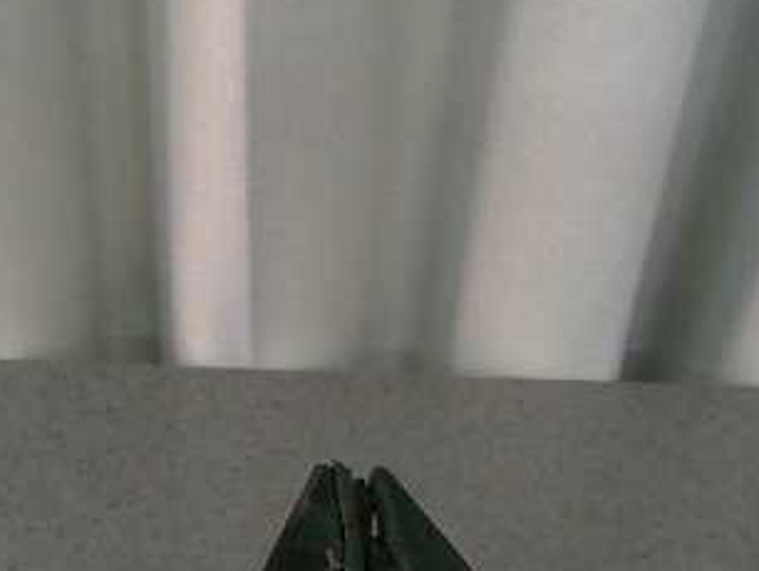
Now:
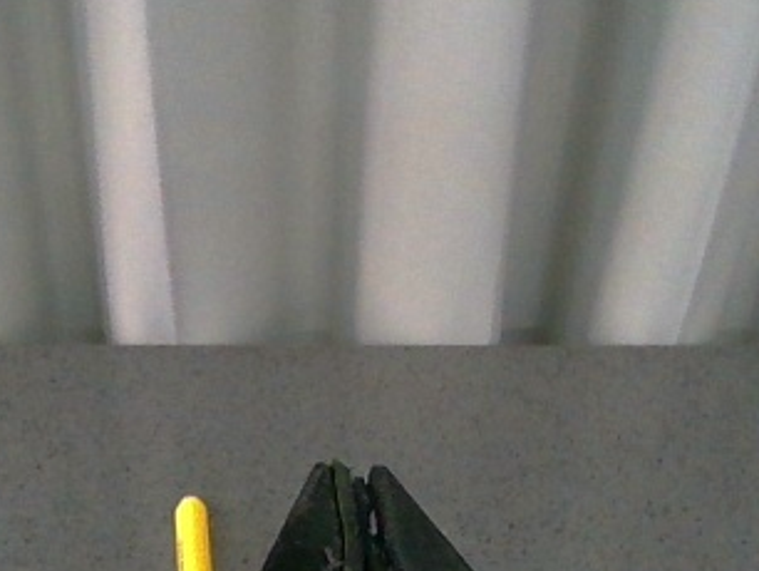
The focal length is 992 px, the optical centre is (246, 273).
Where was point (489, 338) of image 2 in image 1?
[610, 374]
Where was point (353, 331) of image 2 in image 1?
[452, 360]
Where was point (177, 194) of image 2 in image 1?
[265, 203]
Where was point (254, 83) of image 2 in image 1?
[361, 74]
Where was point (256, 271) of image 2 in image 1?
[345, 289]
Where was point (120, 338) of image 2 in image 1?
[186, 360]
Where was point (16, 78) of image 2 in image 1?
[79, 59]
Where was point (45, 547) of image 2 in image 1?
out of view
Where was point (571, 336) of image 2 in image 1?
[703, 374]
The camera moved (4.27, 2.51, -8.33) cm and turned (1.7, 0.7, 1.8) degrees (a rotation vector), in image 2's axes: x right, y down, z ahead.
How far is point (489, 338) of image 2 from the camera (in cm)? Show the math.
Match in image 1: (610, 374)
Lens distortion: small
With the camera's turn undone = (610, 374) rotated by (-1.7, -0.7, -1.8) degrees = (601, 392)
Disparity in x = 601 - 489 = 112 px
Pixels from centre = 601 - 246 = 355 px
Depth = (focal length · move right - pixels from centre · move ahead) / disparity = (992 · 4.27 - 355 · (-8.33)) / 112 = (4235.84 - (-2957.15)) / 112 = 7192.99 / 112 = 64.2 cm
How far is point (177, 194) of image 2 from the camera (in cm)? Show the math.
Match in image 1: (265, 203)
Lens distortion: small
With the camera's turn undone = (265, 203) rotated by (-1.7, -0.7, -1.8) degrees = (251, 232)
Disparity in x = 251 - 177 = 74 px
Pixels from centre = 251 - 246 = 5 px
Depth = (focal length · move right - pixels from centre · move ahead) / disparity = (992 · 4.27 - 5 · (-8.33)) / 74 = (4235.84 - (-41.65)) / 74 = 4277.49 / 74 = 57.8 cm
